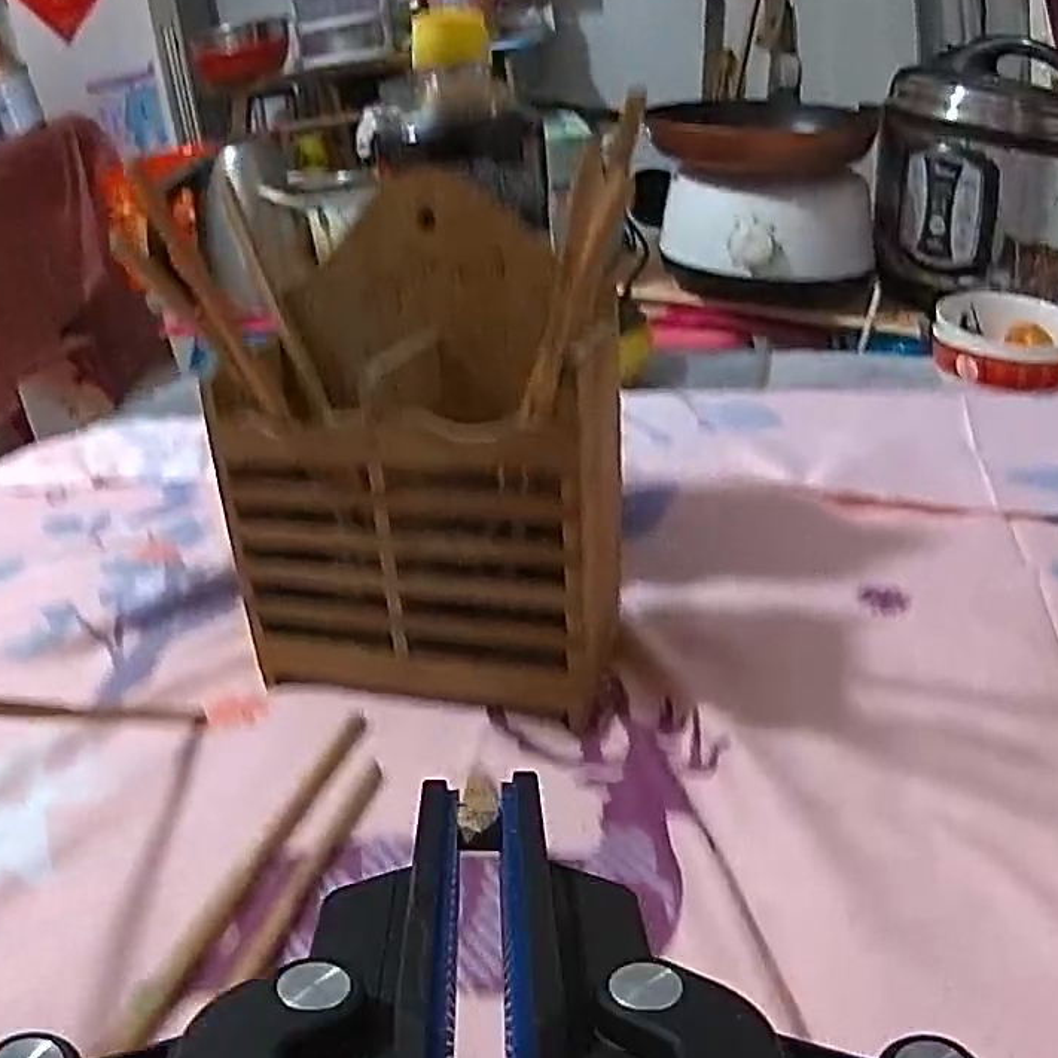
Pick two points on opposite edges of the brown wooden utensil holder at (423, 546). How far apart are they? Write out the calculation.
Actual size ≈ 20.8 cm
Edges: (407, 698), (416, 166)
Size in pixels = √((416 - 407)² + (698 - 166)²) = 532 px
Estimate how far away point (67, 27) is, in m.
2.04
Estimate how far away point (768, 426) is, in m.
0.55
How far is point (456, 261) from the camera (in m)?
0.34
